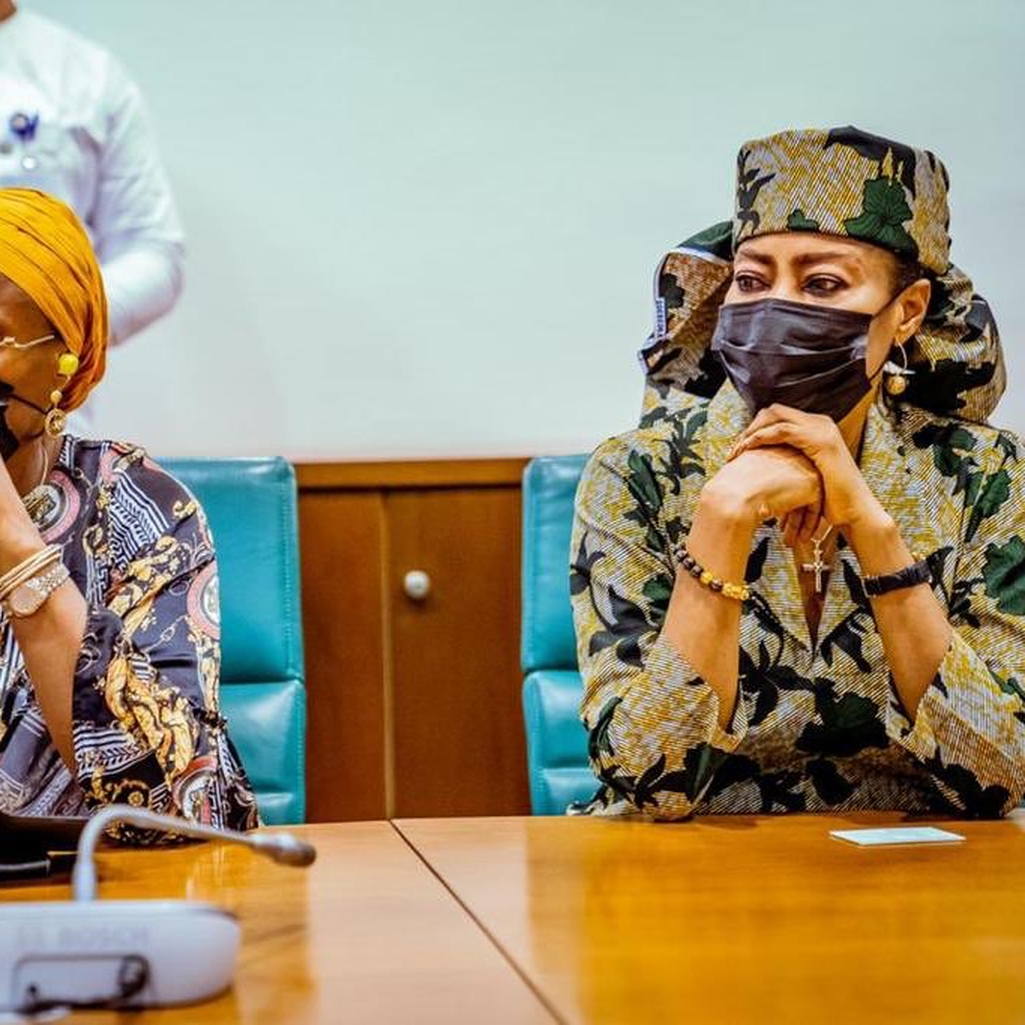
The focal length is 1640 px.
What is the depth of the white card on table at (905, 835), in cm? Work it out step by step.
Endpoints: (833, 838), (960, 834)
Actual span ≈ 11.6 cm
Span in the image = √((960 - 833)² + (838 - 834)²) = 127 px
Distance from the camera = focal length × actual span / span in the image = 1640 × 11.6 / 127 = 149.8 cm
